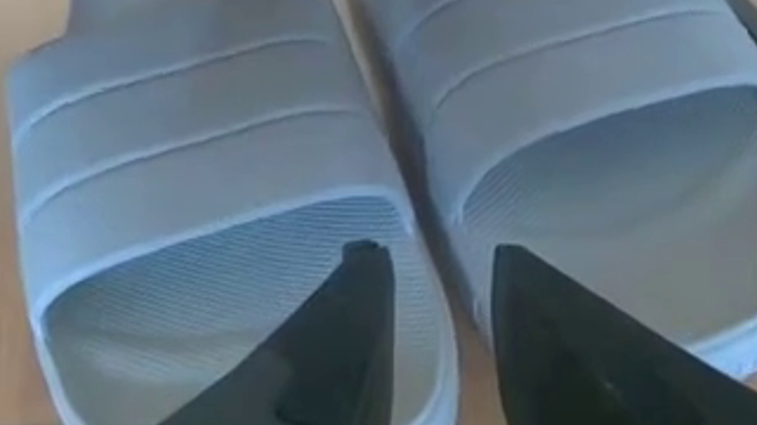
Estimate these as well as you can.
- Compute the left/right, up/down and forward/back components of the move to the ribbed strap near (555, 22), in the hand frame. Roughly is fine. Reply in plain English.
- Approximately 0.04 m to the right, 0.02 m up and 0.10 m forward.
